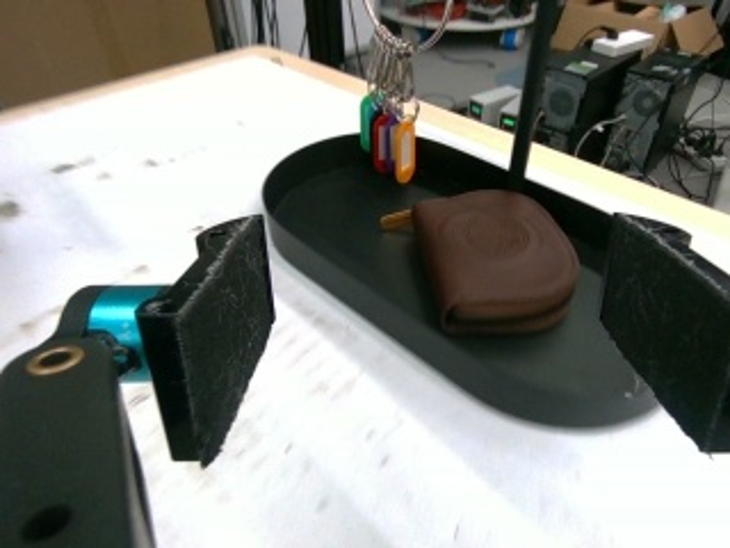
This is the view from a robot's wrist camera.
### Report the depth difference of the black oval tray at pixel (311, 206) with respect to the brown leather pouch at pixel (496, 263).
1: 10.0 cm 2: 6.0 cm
1

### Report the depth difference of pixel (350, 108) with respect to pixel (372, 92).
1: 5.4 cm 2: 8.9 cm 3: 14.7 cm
3

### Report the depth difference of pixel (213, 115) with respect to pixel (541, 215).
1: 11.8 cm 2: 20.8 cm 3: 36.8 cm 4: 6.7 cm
2

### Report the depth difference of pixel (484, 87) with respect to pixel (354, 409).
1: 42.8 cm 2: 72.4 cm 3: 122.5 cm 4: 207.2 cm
4

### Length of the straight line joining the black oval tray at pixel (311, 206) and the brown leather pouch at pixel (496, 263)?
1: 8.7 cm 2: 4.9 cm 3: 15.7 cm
3

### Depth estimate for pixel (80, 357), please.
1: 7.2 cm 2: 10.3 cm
1

